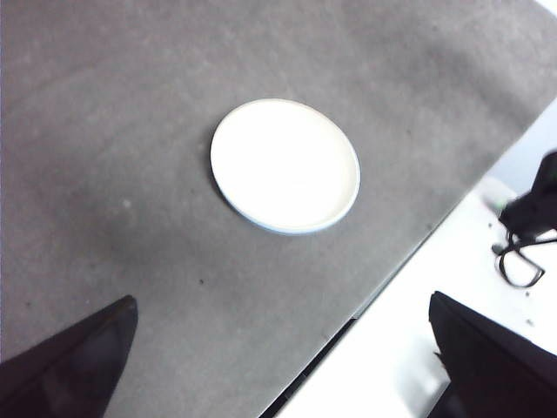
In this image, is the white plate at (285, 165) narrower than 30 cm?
yes
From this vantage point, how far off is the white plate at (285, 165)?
approx. 55.3 cm
